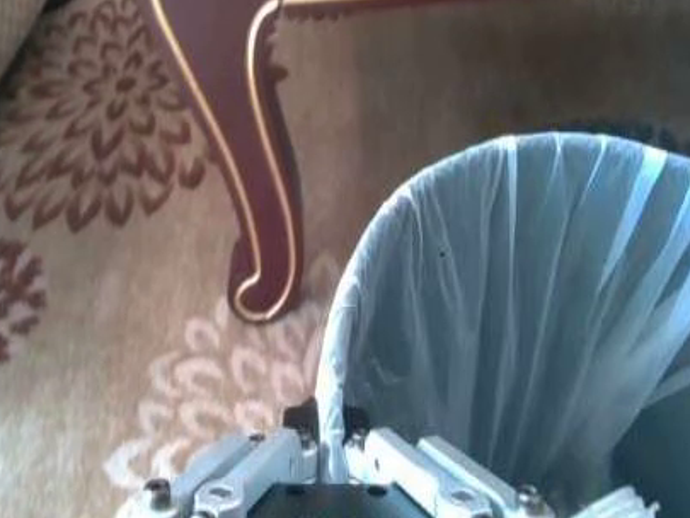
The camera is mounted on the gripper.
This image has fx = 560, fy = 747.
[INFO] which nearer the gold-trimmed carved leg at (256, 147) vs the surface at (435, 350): The surface at (435, 350)
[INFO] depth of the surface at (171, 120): 92.5 cm
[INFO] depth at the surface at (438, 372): 24.7 cm
